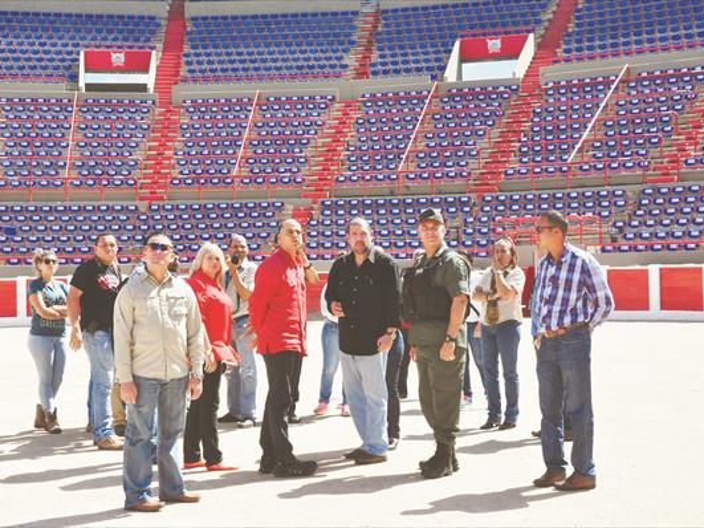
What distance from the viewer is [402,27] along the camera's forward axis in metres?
45.4

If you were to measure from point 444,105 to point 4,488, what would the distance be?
3367 cm

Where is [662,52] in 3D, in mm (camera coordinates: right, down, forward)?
(13052, -8899, 37150)

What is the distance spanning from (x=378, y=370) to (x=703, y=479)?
2.60 m

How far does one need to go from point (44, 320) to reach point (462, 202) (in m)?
24.9

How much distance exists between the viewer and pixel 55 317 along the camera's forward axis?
8877 mm

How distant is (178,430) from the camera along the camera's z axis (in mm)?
6035

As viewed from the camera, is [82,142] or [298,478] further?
[82,142]

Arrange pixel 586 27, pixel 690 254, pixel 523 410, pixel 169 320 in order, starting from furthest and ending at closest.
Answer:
1. pixel 586 27
2. pixel 690 254
3. pixel 523 410
4. pixel 169 320

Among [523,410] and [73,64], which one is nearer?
[523,410]

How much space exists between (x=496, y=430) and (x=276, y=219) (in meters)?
25.3

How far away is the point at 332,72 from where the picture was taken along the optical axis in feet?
140

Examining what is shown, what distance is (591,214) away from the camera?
99.9 feet

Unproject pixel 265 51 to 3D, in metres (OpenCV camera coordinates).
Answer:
(-4.40, -10.87, 44.67)

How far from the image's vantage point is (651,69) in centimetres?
3676

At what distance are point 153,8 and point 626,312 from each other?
108 ft

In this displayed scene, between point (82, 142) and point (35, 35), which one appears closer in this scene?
point (82, 142)

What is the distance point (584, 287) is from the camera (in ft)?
20.8

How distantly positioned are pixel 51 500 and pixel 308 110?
1373 inches

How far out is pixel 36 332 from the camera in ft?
29.6

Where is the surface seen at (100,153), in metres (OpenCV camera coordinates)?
(-10.72, -4.71, 37.07)

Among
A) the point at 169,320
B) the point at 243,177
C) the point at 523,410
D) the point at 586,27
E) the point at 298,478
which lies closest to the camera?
the point at 169,320

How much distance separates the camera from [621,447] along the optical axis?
776 centimetres
